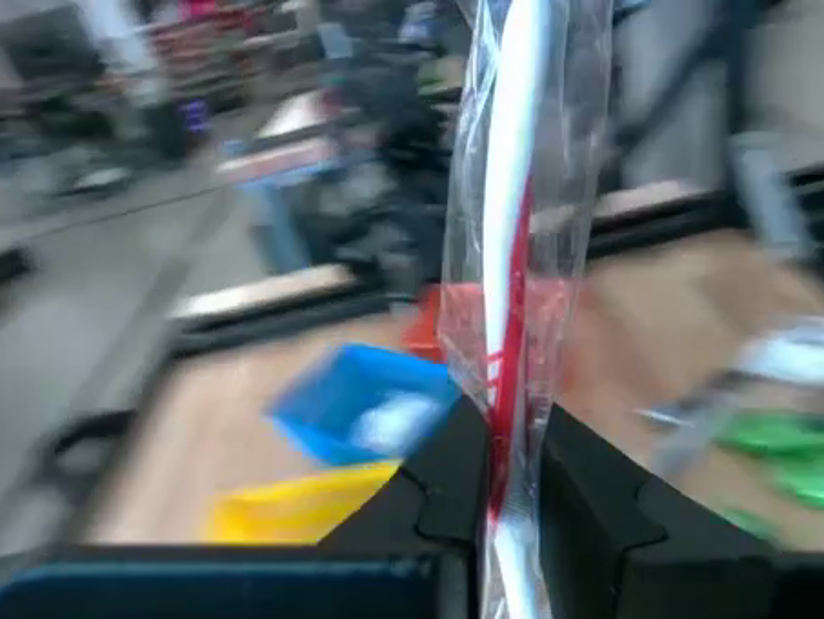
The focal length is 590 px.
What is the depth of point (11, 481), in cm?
221.2
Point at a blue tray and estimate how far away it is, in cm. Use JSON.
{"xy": [357, 401], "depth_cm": 58.4}
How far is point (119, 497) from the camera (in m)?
0.560
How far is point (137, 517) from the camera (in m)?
0.529
